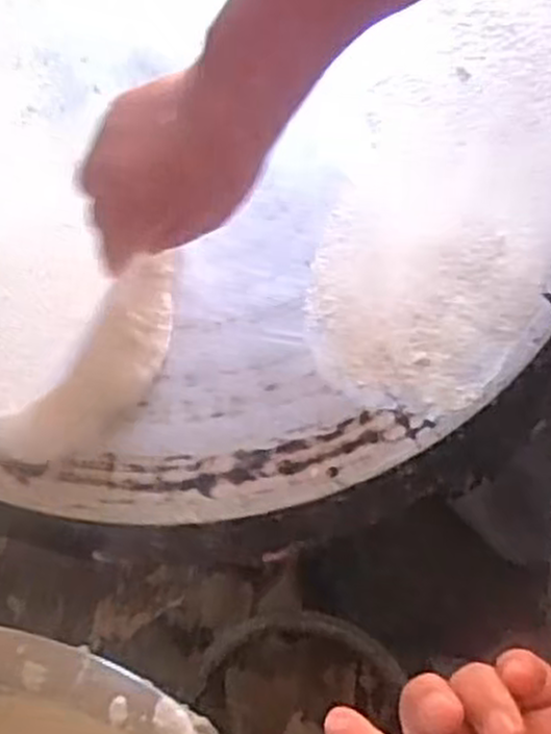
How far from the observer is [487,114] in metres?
0.571

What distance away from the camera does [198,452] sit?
0.499 meters

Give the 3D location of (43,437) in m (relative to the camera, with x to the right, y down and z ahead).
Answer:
(-0.134, 0.039, 0.482)

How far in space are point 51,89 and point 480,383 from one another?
35.8 cm

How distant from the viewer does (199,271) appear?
526mm

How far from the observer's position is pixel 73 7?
23.39 inches

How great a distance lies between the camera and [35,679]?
1.636 feet

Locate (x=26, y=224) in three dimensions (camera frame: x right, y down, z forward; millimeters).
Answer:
(-165, -96, 539)

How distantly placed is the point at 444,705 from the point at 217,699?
2.405 ft

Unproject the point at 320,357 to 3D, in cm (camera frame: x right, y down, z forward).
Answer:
(2.8, -0.8, 51.5)

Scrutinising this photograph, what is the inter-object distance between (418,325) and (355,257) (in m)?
0.060

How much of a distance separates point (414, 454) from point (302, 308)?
11.3 centimetres

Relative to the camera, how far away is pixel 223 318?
52.2 centimetres

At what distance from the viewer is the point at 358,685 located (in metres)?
0.995

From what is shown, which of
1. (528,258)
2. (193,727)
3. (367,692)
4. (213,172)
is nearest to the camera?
(213,172)

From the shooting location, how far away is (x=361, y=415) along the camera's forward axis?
509 millimetres

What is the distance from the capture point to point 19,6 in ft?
1.964

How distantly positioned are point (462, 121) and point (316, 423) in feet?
0.792

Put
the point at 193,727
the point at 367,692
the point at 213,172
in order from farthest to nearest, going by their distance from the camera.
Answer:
the point at 367,692, the point at 193,727, the point at 213,172

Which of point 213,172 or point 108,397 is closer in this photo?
point 213,172

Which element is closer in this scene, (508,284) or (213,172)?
(213,172)

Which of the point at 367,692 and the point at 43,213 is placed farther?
the point at 367,692

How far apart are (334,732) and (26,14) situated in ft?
1.714
